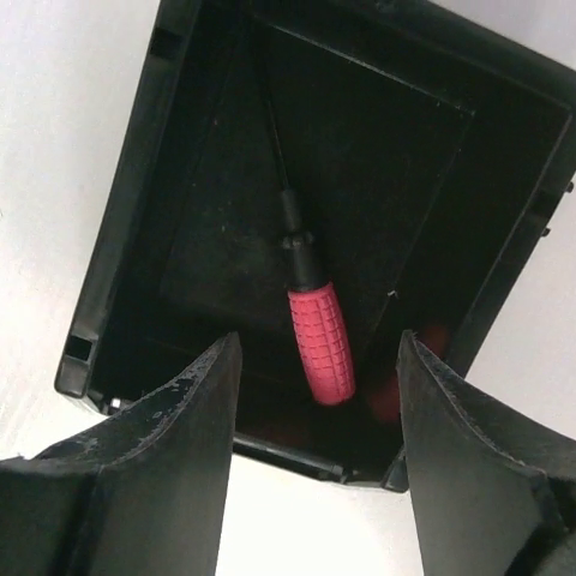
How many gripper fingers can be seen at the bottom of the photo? Two
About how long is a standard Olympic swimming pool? 50 metres
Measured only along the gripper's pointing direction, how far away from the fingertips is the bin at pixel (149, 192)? 3.3 centimeters
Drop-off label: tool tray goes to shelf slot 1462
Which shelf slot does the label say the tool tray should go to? The label says the tool tray should go to shelf slot 1462.
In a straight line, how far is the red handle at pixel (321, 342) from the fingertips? 6.3 centimeters
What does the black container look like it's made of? Plastic
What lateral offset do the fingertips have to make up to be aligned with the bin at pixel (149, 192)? left 4.9 centimeters
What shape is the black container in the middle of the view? Roughly rectangular
